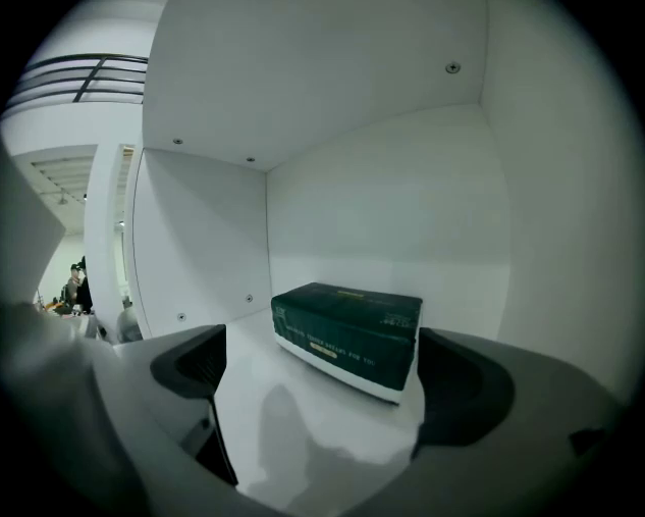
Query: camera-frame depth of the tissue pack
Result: ~11.5 cm
